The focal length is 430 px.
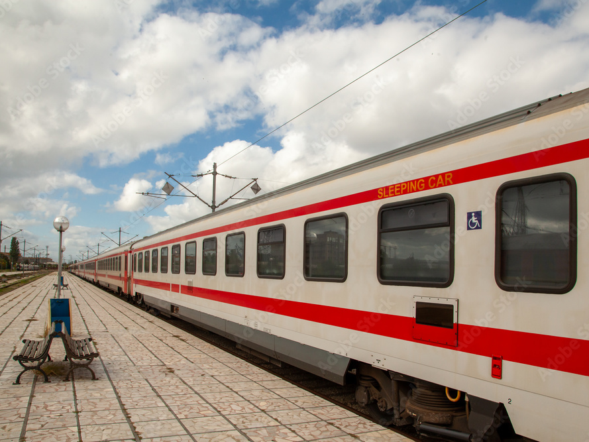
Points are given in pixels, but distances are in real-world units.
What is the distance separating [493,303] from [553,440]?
1.07m

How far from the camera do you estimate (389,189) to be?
493cm

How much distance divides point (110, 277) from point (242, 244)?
23994 millimetres

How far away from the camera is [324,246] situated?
602 cm

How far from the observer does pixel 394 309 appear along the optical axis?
15.3ft

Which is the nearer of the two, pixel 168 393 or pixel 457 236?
pixel 457 236

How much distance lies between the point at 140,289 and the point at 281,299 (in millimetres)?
13574

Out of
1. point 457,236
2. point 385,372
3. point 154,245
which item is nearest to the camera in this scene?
point 457,236

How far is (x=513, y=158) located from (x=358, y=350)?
2800 mm

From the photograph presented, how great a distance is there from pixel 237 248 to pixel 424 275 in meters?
5.26

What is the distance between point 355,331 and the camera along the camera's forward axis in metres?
5.23

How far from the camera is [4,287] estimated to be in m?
31.0

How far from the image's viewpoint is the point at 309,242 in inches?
251

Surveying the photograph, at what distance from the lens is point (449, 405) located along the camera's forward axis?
4.18m

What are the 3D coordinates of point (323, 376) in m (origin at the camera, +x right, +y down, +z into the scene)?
(0.40, 2.14, 5.92)

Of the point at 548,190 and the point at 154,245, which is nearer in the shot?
the point at 548,190

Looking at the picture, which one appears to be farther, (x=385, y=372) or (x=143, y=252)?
(x=143, y=252)

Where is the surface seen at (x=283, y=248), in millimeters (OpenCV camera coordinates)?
(-172, 455, 7021)

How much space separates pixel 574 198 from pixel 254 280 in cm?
574

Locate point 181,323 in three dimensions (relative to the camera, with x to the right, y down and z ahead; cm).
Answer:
(-370, 337, 1421)

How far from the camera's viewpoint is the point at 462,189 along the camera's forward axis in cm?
407

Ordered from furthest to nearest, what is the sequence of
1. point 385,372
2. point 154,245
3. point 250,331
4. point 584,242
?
point 154,245 → point 250,331 → point 385,372 → point 584,242

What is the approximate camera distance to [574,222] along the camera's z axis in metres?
3.16
